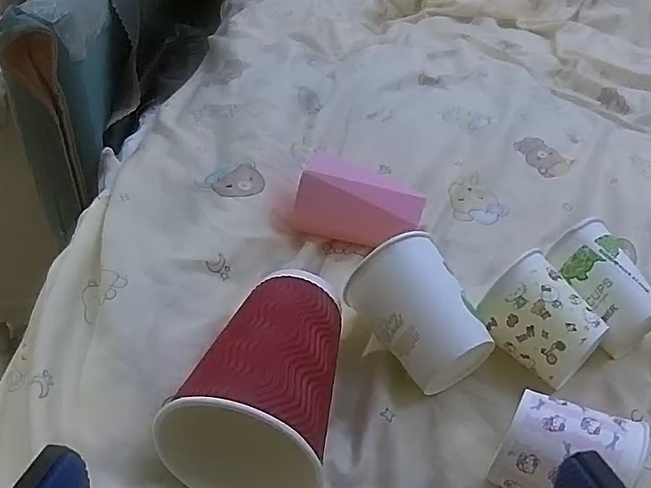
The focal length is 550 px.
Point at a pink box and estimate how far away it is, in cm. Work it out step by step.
Pixel: (343, 200)
Opposite edges: (297, 188), (419, 223)
Apparent size = √((419 - 297)² + (223 - 188)²) = 127 px
Physical size ≈ 9.7 cm
Distance from the camera = focal length × physical size / apparent size = 550 × 9.7 / 127 = 42.0 cm
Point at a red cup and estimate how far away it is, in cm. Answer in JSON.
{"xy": [238, 434], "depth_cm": 24.1}
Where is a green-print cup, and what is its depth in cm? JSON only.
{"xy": [586, 252], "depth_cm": 34.5}
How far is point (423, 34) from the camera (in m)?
0.928
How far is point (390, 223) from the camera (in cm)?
41.6
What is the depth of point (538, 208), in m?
0.476
